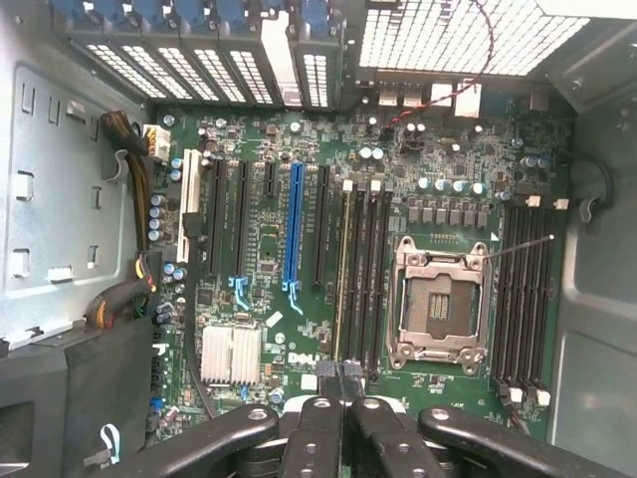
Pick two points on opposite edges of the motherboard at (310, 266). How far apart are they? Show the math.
Real size ~ 30.7 cm
Edge pixels: (163, 267), (560, 266)
Size in the image = sqrt((560 - 163)**2 + (267 - 266)**2) = 397 px
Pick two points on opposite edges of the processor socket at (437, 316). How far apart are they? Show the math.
Real size ~ 8.3 cm
Edge pixels: (434, 361), (443, 252)
Size in the image = sqrt((443 - 434)**2 + (361 - 252)**2) = 109 px
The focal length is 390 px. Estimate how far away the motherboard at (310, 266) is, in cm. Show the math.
Distance = focal length * real size / size in the image = 390 * 30.7 / 397 = 30.2 cm
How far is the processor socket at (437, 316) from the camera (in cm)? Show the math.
Distance = focal length * real size / size in the image = 390 * 8.3 / 109 = 29.7 cm
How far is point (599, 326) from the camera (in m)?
0.257
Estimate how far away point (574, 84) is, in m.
0.233
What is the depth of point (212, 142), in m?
0.306
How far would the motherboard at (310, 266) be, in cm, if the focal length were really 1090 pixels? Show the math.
Distance = focal length * real size / size in the image = 1090 * 30.7 / 397 = 84.3 cm
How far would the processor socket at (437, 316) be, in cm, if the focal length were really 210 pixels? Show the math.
Distance = focal length * real size / size in the image = 210 * 8.3 / 109 = 16.0 cm
